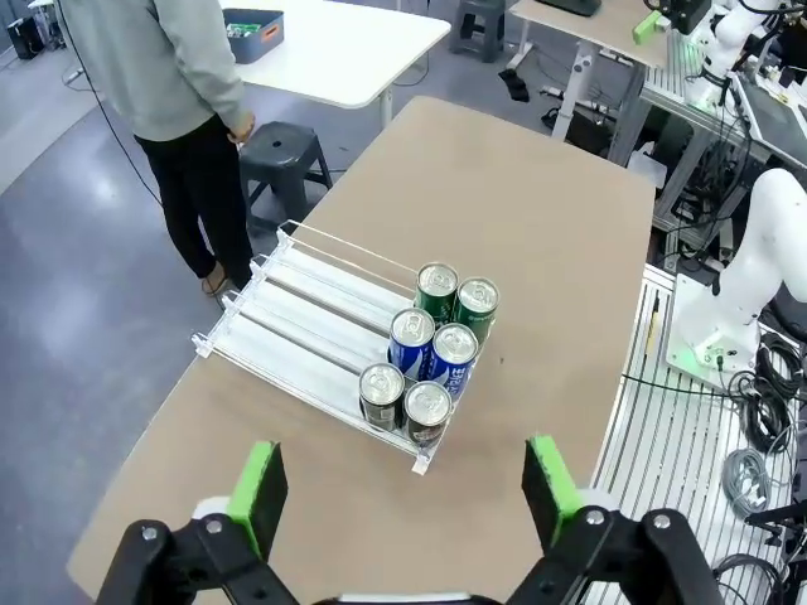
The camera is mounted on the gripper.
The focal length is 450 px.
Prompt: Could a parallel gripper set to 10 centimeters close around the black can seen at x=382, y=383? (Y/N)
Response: Y

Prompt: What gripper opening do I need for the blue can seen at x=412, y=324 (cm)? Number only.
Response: 4.6

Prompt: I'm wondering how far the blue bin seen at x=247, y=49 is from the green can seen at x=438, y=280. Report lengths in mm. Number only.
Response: 987

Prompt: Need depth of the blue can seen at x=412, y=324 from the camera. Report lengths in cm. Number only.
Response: 52.4

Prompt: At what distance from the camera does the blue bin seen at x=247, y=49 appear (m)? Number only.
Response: 1.078

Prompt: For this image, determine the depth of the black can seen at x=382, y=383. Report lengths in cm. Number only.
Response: 50.3

